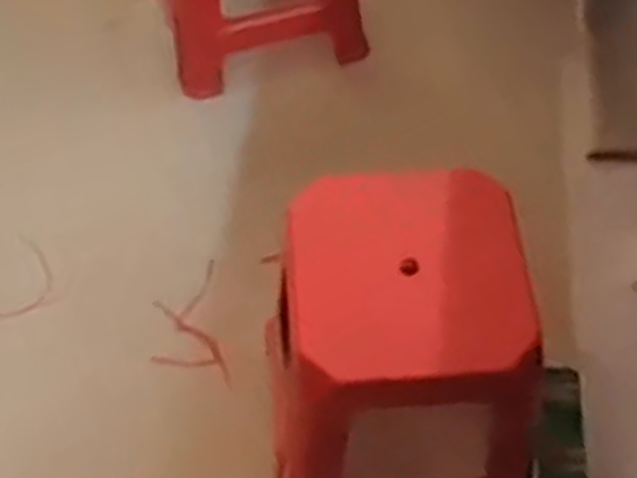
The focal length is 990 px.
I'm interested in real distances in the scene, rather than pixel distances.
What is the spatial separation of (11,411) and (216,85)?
2.420 ft

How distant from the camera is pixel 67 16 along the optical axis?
2.136m

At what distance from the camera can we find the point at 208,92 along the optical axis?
1.987 metres

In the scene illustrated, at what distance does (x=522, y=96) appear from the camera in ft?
6.187

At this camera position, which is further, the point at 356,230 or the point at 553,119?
the point at 553,119

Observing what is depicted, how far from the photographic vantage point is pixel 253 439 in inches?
61.28

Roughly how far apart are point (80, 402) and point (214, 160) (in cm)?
55.3

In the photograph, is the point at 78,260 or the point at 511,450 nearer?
the point at 511,450

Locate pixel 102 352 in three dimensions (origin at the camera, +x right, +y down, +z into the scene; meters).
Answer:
(-0.358, 0.184, 1.668)

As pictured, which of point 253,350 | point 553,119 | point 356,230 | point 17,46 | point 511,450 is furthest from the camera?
point 17,46

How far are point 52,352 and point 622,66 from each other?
4.022 ft

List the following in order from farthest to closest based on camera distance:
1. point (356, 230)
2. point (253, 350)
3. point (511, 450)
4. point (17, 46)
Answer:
point (17, 46)
point (253, 350)
point (511, 450)
point (356, 230)

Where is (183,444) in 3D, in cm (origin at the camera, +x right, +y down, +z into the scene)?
(-20.6, 30.9, 155.4)

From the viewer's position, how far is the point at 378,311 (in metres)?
1.165

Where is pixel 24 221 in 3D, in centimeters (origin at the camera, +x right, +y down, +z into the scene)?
(-54.8, -3.5, 184.9)

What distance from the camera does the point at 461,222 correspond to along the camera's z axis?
1206 millimetres

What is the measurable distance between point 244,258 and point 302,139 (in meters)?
0.376

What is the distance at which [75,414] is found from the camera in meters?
1.594

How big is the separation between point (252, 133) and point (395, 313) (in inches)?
35.07

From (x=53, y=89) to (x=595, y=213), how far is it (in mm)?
1102

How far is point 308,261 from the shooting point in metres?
1.182

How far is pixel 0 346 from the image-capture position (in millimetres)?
1694
